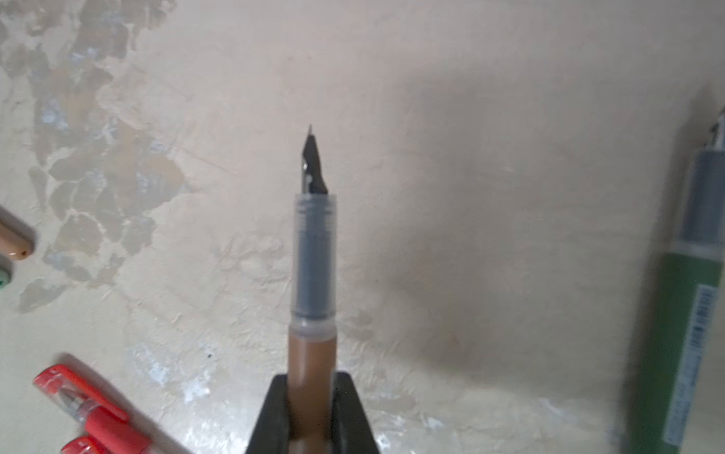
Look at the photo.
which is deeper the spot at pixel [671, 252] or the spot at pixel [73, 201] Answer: spot at pixel [73, 201]
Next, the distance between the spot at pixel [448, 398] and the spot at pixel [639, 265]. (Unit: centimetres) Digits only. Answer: 7.4
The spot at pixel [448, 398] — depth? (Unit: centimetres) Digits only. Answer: 13.4
